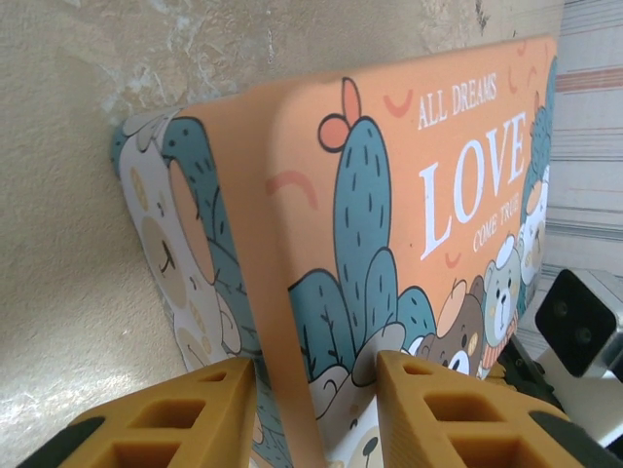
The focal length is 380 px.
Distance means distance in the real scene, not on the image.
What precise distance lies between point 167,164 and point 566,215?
674mm

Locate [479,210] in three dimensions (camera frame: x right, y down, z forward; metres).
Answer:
(0.056, -0.007, 0.124)

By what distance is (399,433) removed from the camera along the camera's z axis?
0.206 ft

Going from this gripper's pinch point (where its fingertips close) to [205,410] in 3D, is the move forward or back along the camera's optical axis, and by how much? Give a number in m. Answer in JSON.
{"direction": "back", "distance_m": 0.028}

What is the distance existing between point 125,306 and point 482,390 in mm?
101

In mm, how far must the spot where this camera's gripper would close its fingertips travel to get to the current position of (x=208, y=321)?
28

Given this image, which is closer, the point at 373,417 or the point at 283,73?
the point at 373,417

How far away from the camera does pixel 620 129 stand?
0.547 metres

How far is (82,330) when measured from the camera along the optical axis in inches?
4.28

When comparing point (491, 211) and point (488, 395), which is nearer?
point (488, 395)

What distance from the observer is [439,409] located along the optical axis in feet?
0.232

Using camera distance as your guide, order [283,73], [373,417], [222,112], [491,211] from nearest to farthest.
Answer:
[222,112] → [373,417] → [491,211] → [283,73]

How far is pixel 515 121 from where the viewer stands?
13.7cm

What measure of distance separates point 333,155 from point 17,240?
84mm

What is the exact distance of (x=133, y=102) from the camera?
111 mm

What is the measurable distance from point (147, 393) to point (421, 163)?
0.076 metres

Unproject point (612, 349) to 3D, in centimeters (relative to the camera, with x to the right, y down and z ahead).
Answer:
(13.9, 5.3, 17.0)

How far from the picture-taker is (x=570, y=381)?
201 mm

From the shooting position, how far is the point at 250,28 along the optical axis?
13.9cm

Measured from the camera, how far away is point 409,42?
8.86 inches

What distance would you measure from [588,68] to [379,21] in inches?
21.68

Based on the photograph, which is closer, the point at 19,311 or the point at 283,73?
the point at 19,311

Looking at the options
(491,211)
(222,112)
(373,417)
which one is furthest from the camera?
(491,211)

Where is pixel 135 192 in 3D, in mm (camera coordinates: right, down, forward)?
(-46, -10, 102)

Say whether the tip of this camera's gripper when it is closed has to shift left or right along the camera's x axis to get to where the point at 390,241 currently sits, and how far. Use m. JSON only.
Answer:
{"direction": "right", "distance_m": 0.018}

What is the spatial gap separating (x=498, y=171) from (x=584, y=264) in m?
0.582

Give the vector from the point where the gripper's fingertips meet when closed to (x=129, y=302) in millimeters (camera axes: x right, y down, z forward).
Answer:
(-57, -12, 25)
